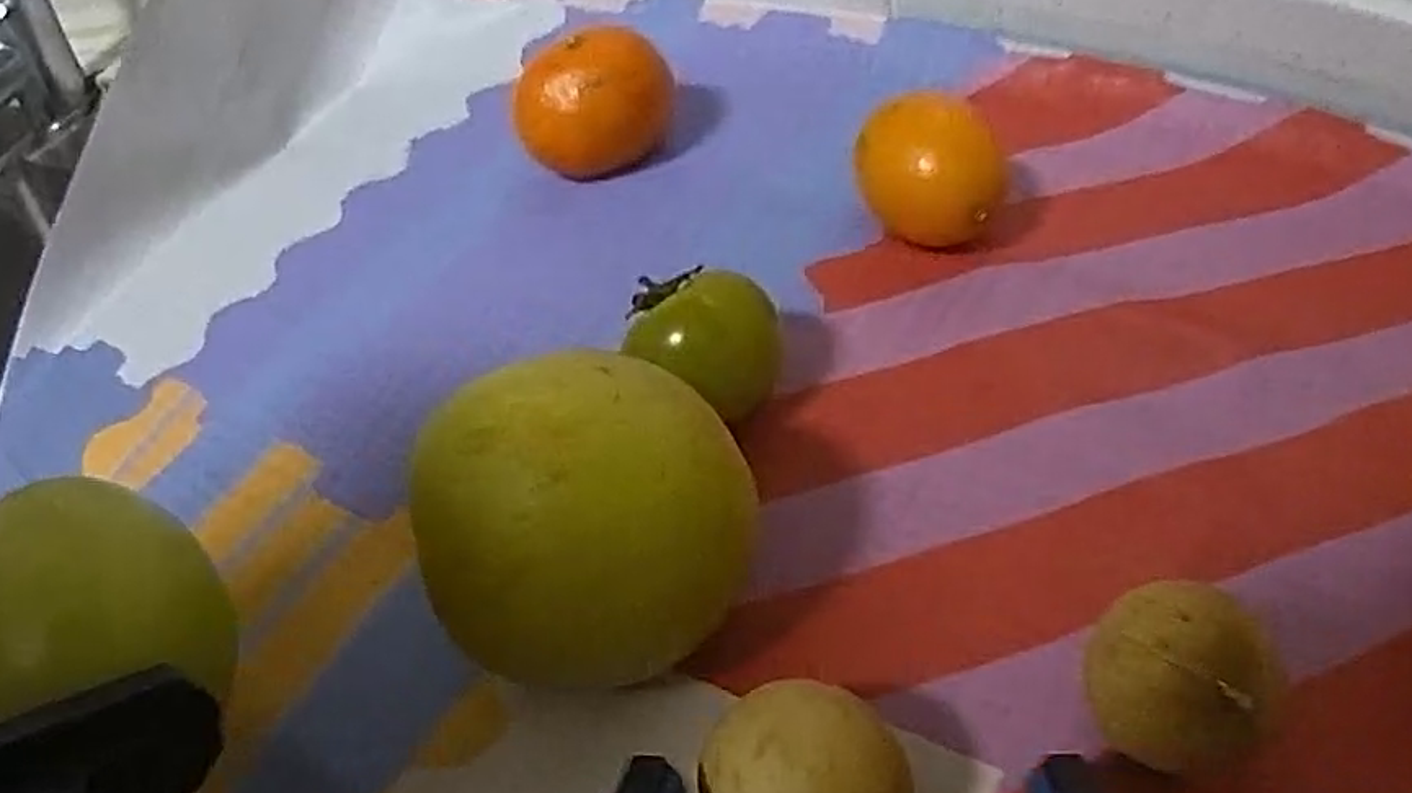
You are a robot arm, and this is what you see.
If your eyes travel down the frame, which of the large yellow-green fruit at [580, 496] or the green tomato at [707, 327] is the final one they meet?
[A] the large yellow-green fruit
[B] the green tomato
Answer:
[A]
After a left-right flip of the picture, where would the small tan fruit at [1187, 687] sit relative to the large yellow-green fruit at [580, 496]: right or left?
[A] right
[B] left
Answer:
[B]
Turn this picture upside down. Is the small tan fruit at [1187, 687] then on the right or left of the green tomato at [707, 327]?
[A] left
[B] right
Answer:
[A]
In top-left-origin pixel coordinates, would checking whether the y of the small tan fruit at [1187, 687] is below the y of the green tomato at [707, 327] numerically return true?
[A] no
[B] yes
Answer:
[A]
